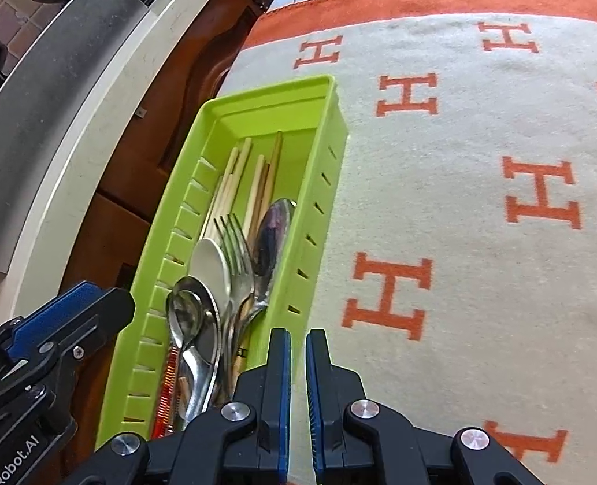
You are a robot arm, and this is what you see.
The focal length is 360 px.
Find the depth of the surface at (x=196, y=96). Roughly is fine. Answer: around 402 mm
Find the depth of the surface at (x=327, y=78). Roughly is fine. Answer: around 216 mm
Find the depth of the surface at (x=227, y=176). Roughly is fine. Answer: around 280 mm
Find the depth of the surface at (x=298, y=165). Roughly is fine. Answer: around 256 mm
